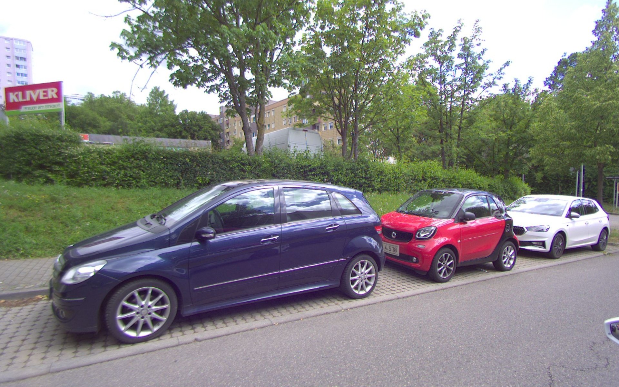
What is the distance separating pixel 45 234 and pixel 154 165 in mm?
3229

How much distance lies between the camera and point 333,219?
4.31 metres

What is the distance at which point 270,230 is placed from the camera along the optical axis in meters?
3.74

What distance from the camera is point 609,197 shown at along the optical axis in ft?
89.2

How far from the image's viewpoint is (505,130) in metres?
18.3

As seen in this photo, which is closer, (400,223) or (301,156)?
(400,223)

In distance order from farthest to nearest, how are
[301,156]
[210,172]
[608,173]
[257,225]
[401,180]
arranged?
1. [608,173]
2. [401,180]
3. [301,156]
4. [210,172]
5. [257,225]

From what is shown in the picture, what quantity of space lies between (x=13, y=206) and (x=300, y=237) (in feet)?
20.7

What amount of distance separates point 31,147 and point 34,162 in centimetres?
41

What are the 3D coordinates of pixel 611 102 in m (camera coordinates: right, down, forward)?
(9.39, -2.80, 9.95)

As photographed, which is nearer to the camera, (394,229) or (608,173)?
(394,229)

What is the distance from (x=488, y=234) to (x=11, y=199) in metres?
9.45

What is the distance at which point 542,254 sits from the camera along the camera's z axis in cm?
777

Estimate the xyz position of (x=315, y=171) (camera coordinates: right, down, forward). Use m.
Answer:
(0.13, -0.90, 11.97)

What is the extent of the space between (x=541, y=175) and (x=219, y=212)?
3474cm

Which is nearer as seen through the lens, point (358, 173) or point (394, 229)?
point (394, 229)

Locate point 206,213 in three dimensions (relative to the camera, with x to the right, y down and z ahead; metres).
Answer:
(-1.18, 0.20, 3.55)

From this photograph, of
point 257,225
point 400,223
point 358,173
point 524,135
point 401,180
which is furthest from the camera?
point 524,135

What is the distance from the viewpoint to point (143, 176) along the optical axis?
8.69 metres

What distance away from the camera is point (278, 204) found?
3.98 metres

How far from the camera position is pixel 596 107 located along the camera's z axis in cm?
1018

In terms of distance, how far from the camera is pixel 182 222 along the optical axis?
335cm

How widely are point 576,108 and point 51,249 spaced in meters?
15.7
